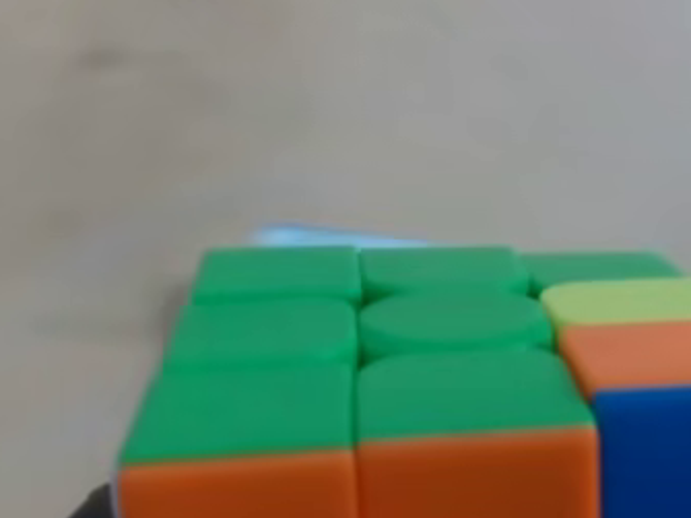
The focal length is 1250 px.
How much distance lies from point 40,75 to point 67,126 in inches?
0.84

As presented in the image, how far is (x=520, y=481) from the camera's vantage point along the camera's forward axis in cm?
9.1

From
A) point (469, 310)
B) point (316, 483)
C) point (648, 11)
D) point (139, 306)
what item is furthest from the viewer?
point (648, 11)

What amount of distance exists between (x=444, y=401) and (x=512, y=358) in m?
0.01

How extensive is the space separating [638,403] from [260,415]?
0.03m

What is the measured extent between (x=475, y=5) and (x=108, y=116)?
0.15 meters

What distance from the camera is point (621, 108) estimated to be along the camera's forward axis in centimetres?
46.9

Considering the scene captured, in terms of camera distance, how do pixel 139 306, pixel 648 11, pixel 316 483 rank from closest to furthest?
1. pixel 316 483
2. pixel 139 306
3. pixel 648 11

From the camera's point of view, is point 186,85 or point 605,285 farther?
point 186,85

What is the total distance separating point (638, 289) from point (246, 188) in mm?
306

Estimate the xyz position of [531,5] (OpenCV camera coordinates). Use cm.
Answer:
(7.1, -9.8, 48.2)

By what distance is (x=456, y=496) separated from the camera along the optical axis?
0.09 metres

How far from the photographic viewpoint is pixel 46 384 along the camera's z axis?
379 mm

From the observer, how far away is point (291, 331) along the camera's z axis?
11.6 cm

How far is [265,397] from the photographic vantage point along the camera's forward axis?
0.10 meters

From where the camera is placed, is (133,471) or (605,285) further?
(605,285)

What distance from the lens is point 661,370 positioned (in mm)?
96

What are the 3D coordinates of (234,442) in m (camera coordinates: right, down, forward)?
(-0.008, 0.013, 0.093)

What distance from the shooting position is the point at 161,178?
417 millimetres

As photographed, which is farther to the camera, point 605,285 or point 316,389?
point 605,285

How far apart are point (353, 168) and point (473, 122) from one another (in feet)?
0.17

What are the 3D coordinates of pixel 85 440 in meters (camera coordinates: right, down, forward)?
(-0.075, 0.053, 0.374)

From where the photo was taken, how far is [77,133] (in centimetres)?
41.9
